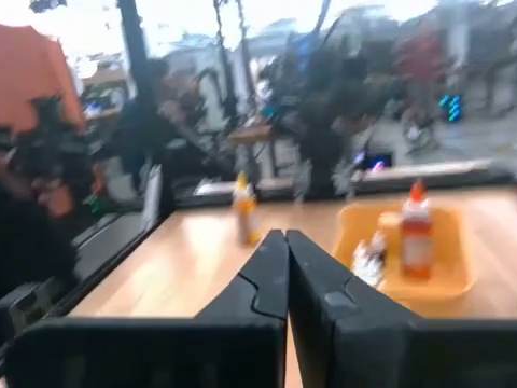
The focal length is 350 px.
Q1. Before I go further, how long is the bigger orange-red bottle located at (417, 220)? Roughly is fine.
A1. Measured along its longest side, the bigger orange-red bottle located at (417, 220) is about 0.12 m.

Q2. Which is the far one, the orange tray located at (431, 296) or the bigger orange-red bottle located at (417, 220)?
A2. Of the orange tray located at (431, 296) and the bigger orange-red bottle located at (417, 220), the one sitting further away is the bigger orange-red bottle.

